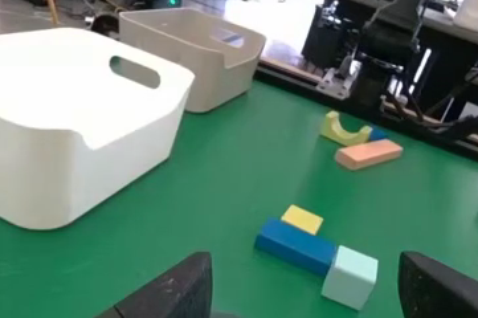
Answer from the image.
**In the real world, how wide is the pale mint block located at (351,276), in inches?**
1.2 in

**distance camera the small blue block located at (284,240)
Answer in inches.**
13.0 in

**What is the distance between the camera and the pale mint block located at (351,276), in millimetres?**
297 mm

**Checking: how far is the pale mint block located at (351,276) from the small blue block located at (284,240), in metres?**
0.061 m

